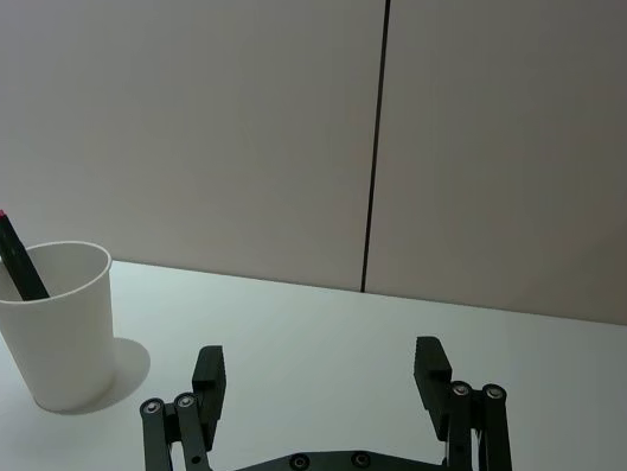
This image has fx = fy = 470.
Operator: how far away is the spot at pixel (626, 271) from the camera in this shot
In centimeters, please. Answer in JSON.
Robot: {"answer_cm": 46.4}
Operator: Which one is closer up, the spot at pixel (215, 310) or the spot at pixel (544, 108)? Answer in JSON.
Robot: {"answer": "spot at pixel (544, 108)"}
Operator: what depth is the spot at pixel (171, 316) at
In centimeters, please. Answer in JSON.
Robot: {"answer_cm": 48.1}
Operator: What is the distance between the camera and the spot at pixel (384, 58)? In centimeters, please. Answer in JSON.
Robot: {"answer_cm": 41.9}
